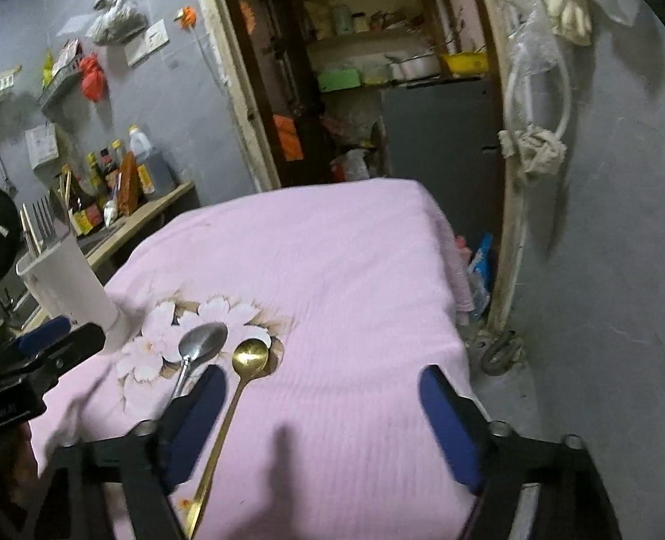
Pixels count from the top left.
From the viewpoint of this photo, pixel x=77, y=310 is 207 millimetres away.
From the viewpoint of this photo, pixel x=362, y=111 is 1721 millimetres away.
From the viewpoint of this photo, pixel x=386, y=51 is 1510 millimetres away.
